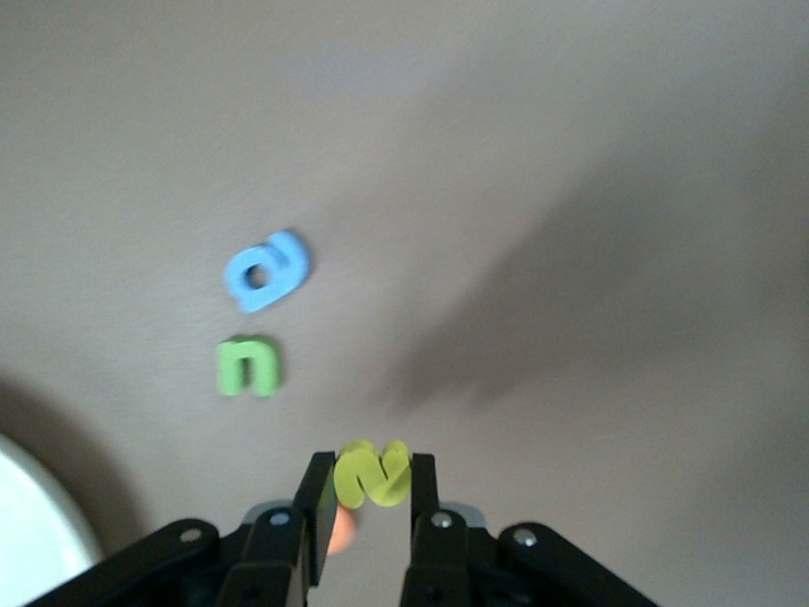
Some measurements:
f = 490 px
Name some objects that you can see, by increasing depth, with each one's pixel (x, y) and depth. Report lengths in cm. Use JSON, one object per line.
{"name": "green letter n", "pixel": [242, 362], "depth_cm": 20.7}
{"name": "white plate", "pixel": [46, 541], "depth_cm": 20.9}

